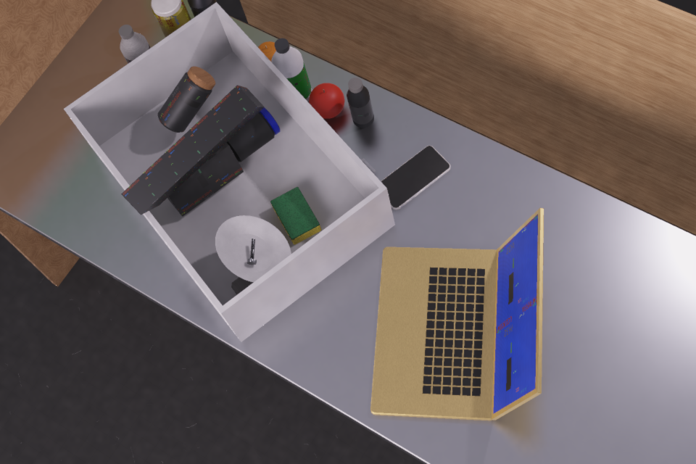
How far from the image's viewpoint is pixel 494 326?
2.10 m

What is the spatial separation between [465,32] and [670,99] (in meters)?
0.53

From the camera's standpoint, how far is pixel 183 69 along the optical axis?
240.3 cm

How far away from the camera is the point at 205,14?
231.3 cm

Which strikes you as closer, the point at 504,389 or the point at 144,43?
the point at 504,389

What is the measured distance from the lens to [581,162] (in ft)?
9.26

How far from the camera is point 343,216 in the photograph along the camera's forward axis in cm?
206.9

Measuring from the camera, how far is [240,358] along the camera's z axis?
2.83 meters

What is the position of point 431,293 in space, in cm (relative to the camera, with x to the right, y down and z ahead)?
(16.8, 12.3, 214.8)

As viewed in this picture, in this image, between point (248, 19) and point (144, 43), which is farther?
point (248, 19)

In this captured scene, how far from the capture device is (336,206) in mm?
2268

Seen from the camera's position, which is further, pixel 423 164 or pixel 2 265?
pixel 2 265

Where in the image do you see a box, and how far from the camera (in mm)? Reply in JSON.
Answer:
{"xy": [193, 149], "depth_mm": 1999}

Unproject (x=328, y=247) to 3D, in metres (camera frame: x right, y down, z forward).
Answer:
(-0.038, 0.031, 2.109)

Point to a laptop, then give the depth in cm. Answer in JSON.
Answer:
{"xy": [460, 328], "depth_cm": 210.8}

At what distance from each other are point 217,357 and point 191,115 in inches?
31.02

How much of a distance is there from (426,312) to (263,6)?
134.0 cm

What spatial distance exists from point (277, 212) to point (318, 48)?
3.390 ft

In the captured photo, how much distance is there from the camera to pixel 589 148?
2.74 metres
